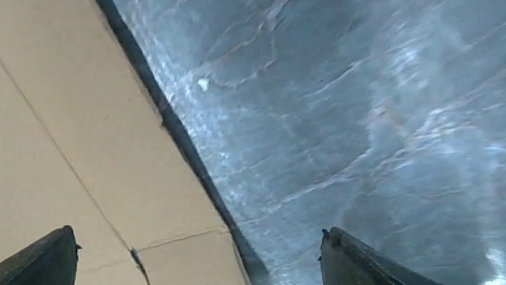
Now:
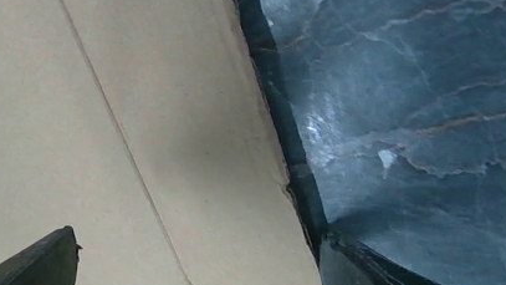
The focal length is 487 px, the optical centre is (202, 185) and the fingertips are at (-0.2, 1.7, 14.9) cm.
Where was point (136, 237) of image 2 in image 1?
[67, 205]
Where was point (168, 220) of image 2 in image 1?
[89, 182]
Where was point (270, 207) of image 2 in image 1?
[155, 143]
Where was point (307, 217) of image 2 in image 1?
[178, 140]
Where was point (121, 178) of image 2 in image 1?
[48, 159]
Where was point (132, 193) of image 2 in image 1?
[58, 168]
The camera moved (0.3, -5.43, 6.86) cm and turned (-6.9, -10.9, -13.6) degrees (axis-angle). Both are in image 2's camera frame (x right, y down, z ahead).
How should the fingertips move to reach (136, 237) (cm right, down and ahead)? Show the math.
Match in image 1: (67, 205)
Lens distortion: small
Without the rotation = (67, 205) rotated by (6.9, 10.9, 13.6) degrees = (168, 126)
Parallax in y = 126 − 237 = -111 px
Pixels from centre = 126 − 185 = -59 px
Depth = (focal length × move down − pixels from centre × move ahead) / parallax = (487 × (-5.43) − (-59) × 6.86) / (-111) = (-2644.41 − (-404.74)) / (-111) = -2239.67 / (-111) = 20.2 cm
Right of the camera = (x − centre x) × depth / focal length = (136 − 202) × 20.2 / 487 = -2.7 cm
Down from the camera = (y − centre y) × depth / focal length = (237 − 185) × 20.2 / 487 = 2.2 cm
From the fingertips = (right, down, depth) − fingertips = (-2.7, 2.2, 20.2) − (-0.2, 1.7, 14.9) = (-2.5, 0.5, 5.3) cm
Between the fingers? no
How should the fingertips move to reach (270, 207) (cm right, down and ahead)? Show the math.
Match in image 1: (155, 143)
Lens distortion: small
Without the rotation = (155, 143) rotated by (6.9, 10.9, 13.6) degrees = (266, 84)
Parallax in y = 84 − 207 = -123 px
Pixels from centre = 84 − 185 = -101 px
Depth = (focal length × move down − pixels from centre × move ahead) / parallax = (487 × (-5.43) − (-101) × 6.86) / (-123) = (-2644.41 − (-692.86)) / (-123) = -1951.55 / (-123) = 15.9 cm
Right of the camera = (x − centre x) × depth / focal length = (270 − 202) × 15.9 / 487 = 2.2 cm
Down from the camera = (y − centre y) × depth / focal length = (207 − 185) × 15.9 / 487 = 0.7 cm
From the fingertips = (right, down, depth) − fingertips = (2.2, 0.7, 15.9) − (-0.2, 1.7, 14.9) = (2.4, -1.0, 1.0) cm
Between the fingers? maybe
